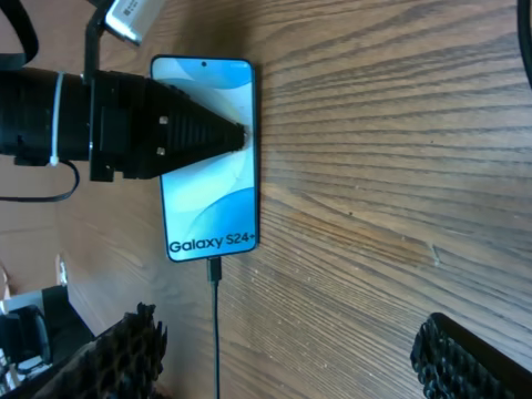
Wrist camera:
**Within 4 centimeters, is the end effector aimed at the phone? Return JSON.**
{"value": false}

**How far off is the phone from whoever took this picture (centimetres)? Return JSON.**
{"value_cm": 28.7}

